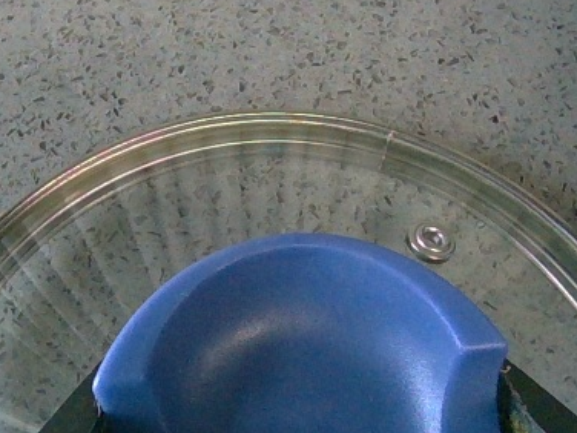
From where this photo was taken, how far away is pixel x=221, y=370, in cm? A rough figure will do. Digits only.
9

Which is the more faraway one, pixel x=145, y=310 or pixel x=326, y=123?
pixel x=326, y=123

Which of pixel x=550, y=287 or pixel x=442, y=145 is the shorter distance from the camera?
pixel x=550, y=287

What's the camera depth reading for pixel x=301, y=415, in cm? A rough figure will do. Digits only.
9

